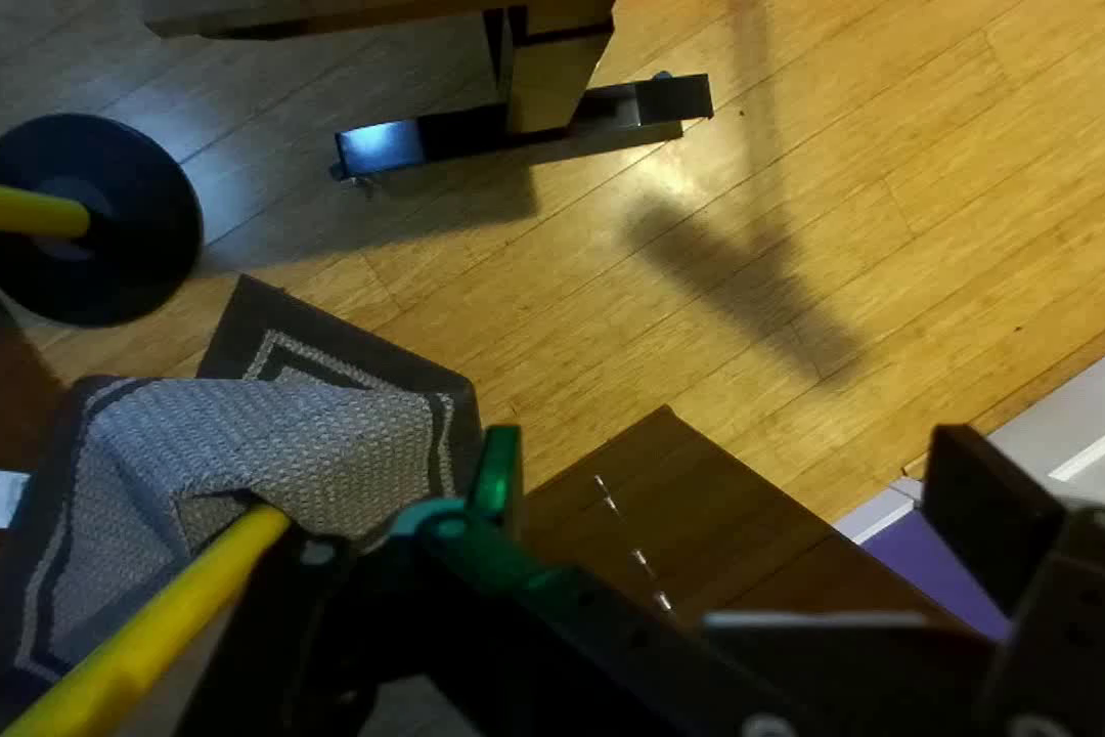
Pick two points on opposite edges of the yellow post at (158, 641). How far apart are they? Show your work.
Physical size ≈ 6.2 cm
Endpoints: (135, 615), (174, 659)
Size in pixels = sqrt((174 - 135)^2 + (659 - 615)^2) = 59 px
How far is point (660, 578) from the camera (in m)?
0.838
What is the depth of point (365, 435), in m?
1.259
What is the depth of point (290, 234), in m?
1.351
